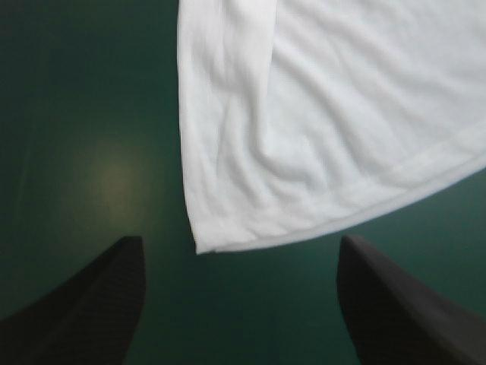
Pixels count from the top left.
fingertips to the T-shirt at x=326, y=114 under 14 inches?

Yes.

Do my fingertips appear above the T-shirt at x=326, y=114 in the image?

No.

